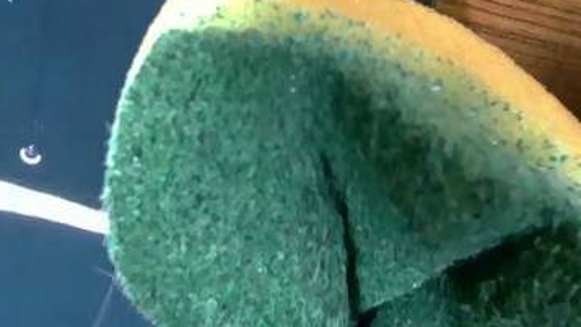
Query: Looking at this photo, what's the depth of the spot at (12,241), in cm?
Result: Roughly 18.6 centimeters
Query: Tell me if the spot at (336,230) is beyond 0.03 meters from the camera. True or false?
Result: True
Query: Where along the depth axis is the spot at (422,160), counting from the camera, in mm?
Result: Roughly 57 millimeters
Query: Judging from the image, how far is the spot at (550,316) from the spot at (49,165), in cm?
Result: Roughly 15.9 centimeters
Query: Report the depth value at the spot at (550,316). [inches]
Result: Roughly 2.3 inches
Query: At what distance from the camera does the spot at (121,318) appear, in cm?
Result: Roughly 20.1 centimeters
